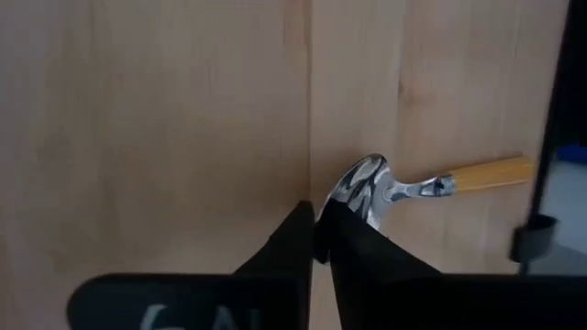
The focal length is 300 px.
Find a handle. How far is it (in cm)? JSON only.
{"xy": [506, 172], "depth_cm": 16.6}
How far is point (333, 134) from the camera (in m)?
0.11
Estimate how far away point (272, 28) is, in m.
0.10
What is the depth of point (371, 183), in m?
0.12
